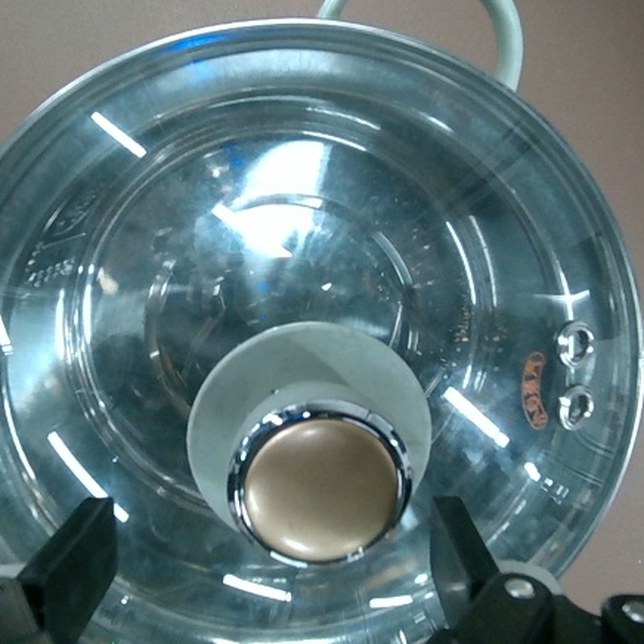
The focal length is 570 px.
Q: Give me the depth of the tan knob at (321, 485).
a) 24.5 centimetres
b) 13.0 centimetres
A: b
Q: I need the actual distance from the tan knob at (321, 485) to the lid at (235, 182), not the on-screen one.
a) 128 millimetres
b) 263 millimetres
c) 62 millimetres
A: a
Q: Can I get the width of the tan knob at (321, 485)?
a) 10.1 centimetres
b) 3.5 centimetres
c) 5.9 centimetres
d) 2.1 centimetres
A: b
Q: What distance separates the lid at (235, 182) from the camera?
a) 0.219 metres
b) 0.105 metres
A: a
